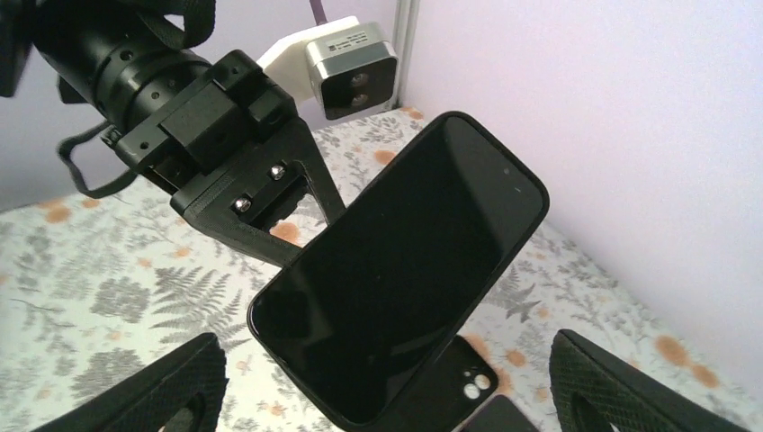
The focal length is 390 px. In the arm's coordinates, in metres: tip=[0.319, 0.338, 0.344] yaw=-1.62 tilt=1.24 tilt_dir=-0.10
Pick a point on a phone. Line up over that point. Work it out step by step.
Phone: at (358, 312)
Going straight down, the gripper lands: below the picture
Gap right in the picture ≈ -0.005 m
Gap up in the picture ≈ 0.046 m
Picture right, in the arm's axes = (cos(yaw), sin(yaw)) = (cos(-1.62), sin(-1.62)) = (-0.049, -0.999)
Picture up, in the arm's axes = (-sin(yaw), cos(yaw)) = (0.999, -0.049)
Move = gap right × picture right + gap up × picture up = -0.005 × (-0.049, -0.999) + 0.046 × (0.999, -0.049) = (0.046, 0.003) m
New position = tip + move = (0.319, 0.338) + (0.046, 0.003) = (0.365, 0.341) m
Distance to move = √(0.046² + 0.003²) = 0.046 m
Lined up to begin with (within 0.02 m)? 0.046 ≥ 0.02, so no
